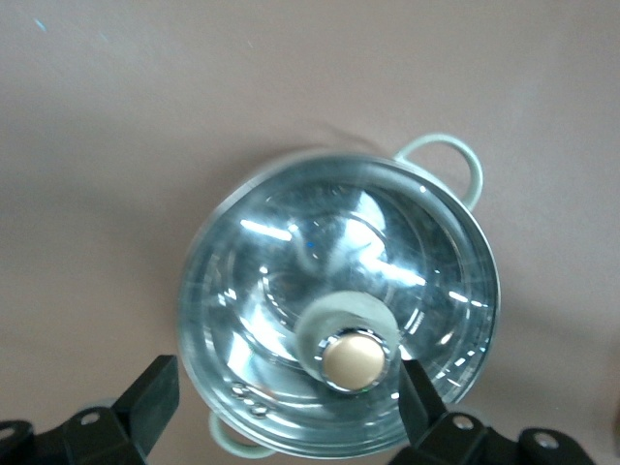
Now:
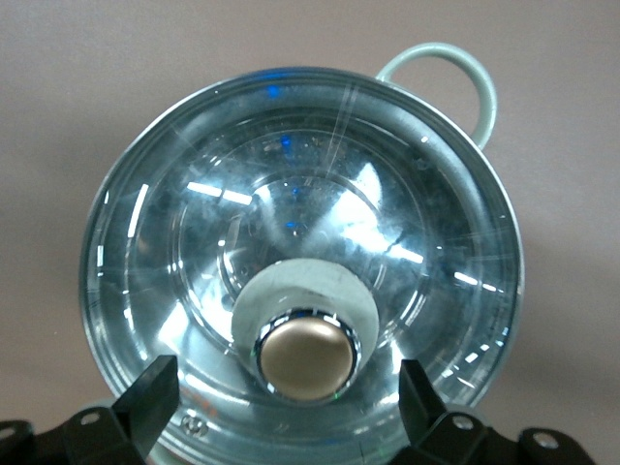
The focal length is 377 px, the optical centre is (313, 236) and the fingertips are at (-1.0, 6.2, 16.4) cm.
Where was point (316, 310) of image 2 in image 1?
[358, 328]
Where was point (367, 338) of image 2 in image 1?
[392, 347]
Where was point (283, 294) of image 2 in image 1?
[334, 316]
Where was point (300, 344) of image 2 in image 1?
[350, 351]
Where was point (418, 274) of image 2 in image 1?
[420, 292]
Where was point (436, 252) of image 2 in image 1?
[434, 275]
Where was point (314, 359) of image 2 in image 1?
[358, 362]
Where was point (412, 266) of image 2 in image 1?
[414, 289]
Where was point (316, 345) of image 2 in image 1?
[360, 352]
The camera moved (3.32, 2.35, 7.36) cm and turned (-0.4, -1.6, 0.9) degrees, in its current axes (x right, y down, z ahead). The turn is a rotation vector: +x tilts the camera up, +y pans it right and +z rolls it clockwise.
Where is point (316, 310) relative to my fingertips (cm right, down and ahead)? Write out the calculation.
Match in image 1: (358, 328)
Lens distortion: small
Corrected for the turn = (358, 328) rotated by (0.4, 1.6, -0.9) degrees = (370, 325)
Parallax in x = 370 − 316 = 54 px
Pixels from centre = 370 − 313 = 57 px
Depth = (focal length × move right − pixels from centre × move ahead) / parallax = (377 × 3.32 − 57 × 7.36) / 54 = (1251.64 − 419.52) / 54 = 832.12 / 54 = 15.4 cm
Right of the camera = (x − centre x) × depth / focal length = (316 − 313) × 15.4 / 377 = 0.1 cm
Down from the camera = (y − centre y) × depth / focal length = (310 − 236) × 15.4 / 377 = 3.0 cm
Offset = (right, down, depth) − fingertips = (0.1, 3.0, 15.4) − (-1.0, 6.2, 16.4) = (1.1, -3.2, -1.0) cm
Between the fingers? no
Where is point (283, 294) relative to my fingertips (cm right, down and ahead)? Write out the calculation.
Match in image 1: (334, 316)
Lens distortion: small
Corrected for the turn = (334, 316) rotated by (0.4, 1.6, -0.9) degrees = (346, 313)
Parallax in x = 346 − 283 = 63 px
Pixels from centre = 346 − 313 = 33 px
Depth = (focal length × move right − pixels from centre × move ahead) / parallax = (377 × 3.32 − 33 × 7.36) / 63 = (1251.64 − 242.88) / 63 = 1008.76 / 63 = 16.0 cm
Right of the camera = (x − centre x) × depth / focal length = (283 − 313) × 16.0 / 377 = -1.3 cm
Down from the camera = (y − centre y) × depth / focal length = (294 − 236) × 16.0 / 377 = 2.5 cm
Offset = (right, down, depth) − fingertips = (-1.3, 2.5, 16.0) − (-1.0, 6.2, 16.4) = (-0.3, -3.7, -0.4) cm
Between the fingers? no
